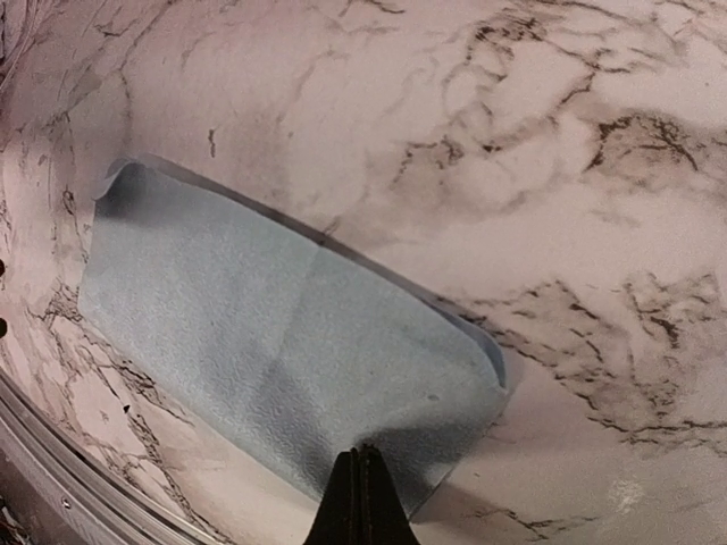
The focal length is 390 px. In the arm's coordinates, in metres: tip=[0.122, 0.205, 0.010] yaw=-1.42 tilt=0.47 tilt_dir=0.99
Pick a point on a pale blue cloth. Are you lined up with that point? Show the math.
Pale blue cloth: pixel (301, 354)
Spot straight below the gripper: (362, 462)
Gap right in the image ~ -0.015 m
Gap up in the image ~ 0.030 m
Image right, in the arm's axes = (cos(yaw), sin(yaw)) = (cos(-1.42), sin(-1.42)) = (0.150, -0.989)
Image up, in the arm's axes = (-sin(yaw), cos(yaw)) = (0.989, 0.150)
Move = gap right * image right + gap up * image up = -0.015 * (0.150, -0.989) + 0.030 * (0.989, 0.150) = (0.027, 0.019) m
Target = tip + move = (0.122, 0.205) + (0.027, 0.019) = (0.149, 0.224) m
Distance to move = sqrt(0.027**2 + 0.019**2) = 0.033 m
Lined up (within 0.02 m)? 0.033 >= 0.02, so no
